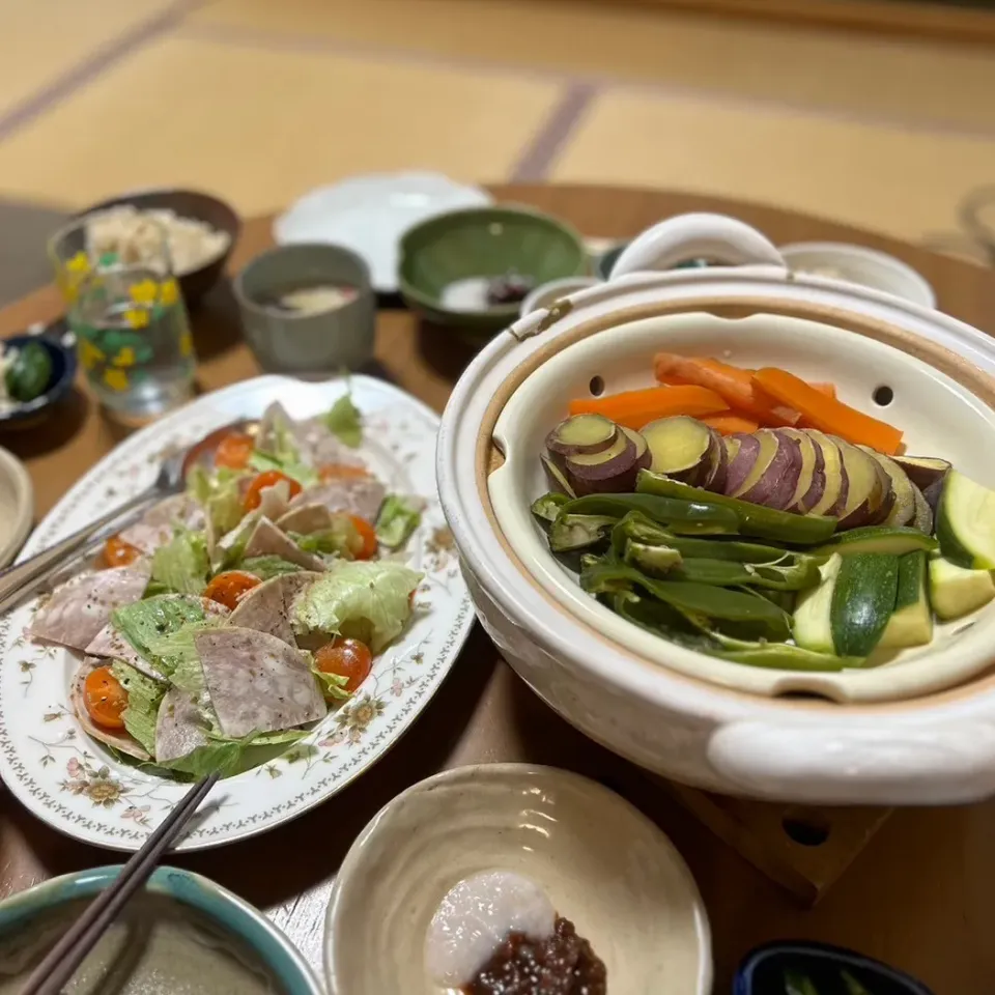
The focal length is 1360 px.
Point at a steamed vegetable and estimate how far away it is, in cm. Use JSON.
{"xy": [746, 513], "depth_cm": 63.1}
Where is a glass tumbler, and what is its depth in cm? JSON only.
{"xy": [125, 317], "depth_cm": 87.9}
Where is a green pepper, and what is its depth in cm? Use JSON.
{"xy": [692, 598], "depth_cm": 60.4}
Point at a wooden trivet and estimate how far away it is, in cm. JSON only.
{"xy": [788, 837], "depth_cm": 62.3}
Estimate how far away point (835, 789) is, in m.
0.534
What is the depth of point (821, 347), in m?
0.699
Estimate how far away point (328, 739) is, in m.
0.664
